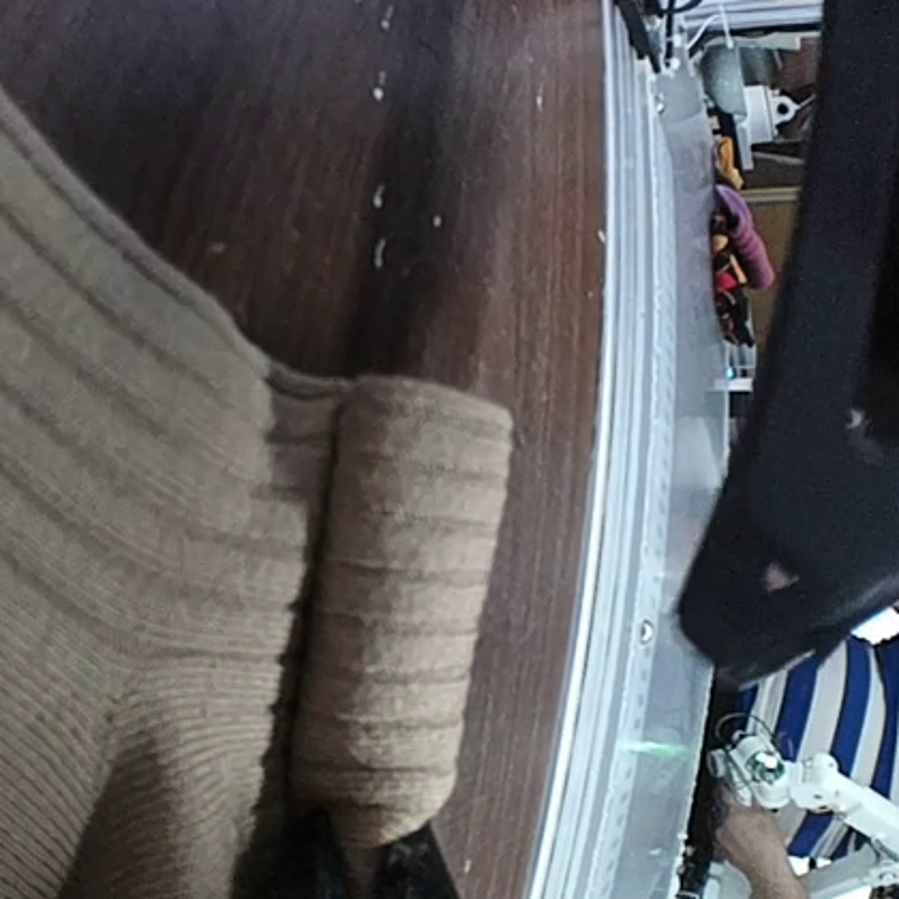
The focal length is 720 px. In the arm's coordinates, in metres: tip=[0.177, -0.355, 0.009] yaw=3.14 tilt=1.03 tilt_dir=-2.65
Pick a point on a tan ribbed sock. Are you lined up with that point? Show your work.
Tan ribbed sock: pixel (1, 525)
Going straight down, the gripper lands at: (317, 831)
Offset right in the image ≈ -0.047 m
Offset up in the image ≈ 0.048 m
Image right, in the arm's axes = (cos(yaw), sin(yaw)) = (cos(3.14), sin(3.14)) = (-1.000, 0.002)
Image up, in the arm's axes = (-sin(yaw), cos(yaw)) = (-0.002, -1.000)
Move = offset right × image right + offset up × image up = -0.047 × (-1.000, 0.002) + 0.048 × (-0.002, -1.000) = (0.047, -0.048) m
Goal = tip + move = (0.177, -0.355) + (0.047, -0.048) = (0.224, -0.403) m
Distance to move = √(0.047² + (-0.048)²) = 0.067 m
Lined up (within 0.02 m)? 0.067 ≥ 0.02, so no
